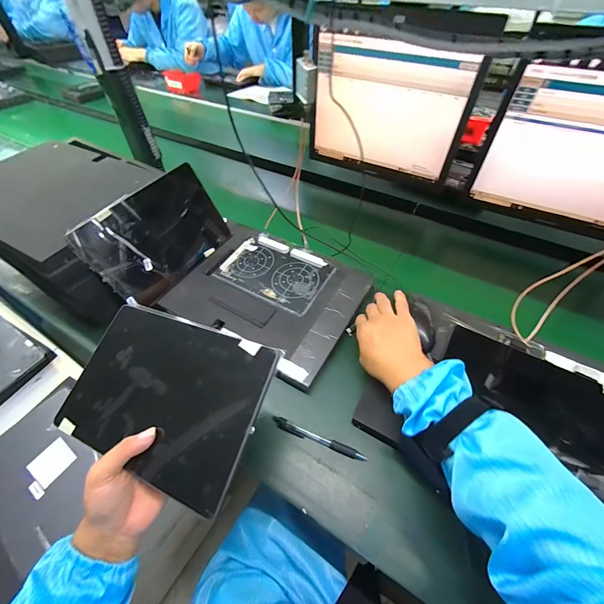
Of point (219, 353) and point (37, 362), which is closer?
point (219, 353)

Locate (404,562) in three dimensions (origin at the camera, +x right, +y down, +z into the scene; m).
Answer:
(0.117, 0.299, 0.342)

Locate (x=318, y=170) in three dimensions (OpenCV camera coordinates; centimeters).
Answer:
(6.4, -51.3, 116.5)

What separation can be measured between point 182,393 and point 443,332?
1.321 feet

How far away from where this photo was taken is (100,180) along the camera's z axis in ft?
2.074

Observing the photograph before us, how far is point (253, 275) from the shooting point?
0.588 m

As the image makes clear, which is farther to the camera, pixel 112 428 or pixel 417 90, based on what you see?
pixel 417 90

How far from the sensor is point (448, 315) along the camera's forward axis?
520 mm

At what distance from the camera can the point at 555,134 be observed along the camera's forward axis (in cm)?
55.3

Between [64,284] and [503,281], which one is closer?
[64,284]

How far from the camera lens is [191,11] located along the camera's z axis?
4.895 feet

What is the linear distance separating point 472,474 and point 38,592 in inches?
16.54

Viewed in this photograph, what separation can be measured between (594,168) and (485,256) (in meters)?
0.236

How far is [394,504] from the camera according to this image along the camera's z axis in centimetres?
38.1

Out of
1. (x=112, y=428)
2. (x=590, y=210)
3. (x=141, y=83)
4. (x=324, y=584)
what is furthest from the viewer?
(x=141, y=83)

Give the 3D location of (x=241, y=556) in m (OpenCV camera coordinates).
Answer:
(-0.095, 0.398, 0.466)

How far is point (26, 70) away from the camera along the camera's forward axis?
163.8cm

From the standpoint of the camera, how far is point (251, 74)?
1391mm

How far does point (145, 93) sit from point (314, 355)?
5.676ft

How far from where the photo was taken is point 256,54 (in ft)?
4.676

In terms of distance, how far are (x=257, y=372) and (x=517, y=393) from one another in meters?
0.585

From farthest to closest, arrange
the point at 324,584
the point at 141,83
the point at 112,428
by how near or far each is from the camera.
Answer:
1. the point at 141,83
2. the point at 324,584
3. the point at 112,428

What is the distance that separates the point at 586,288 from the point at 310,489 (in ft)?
2.200
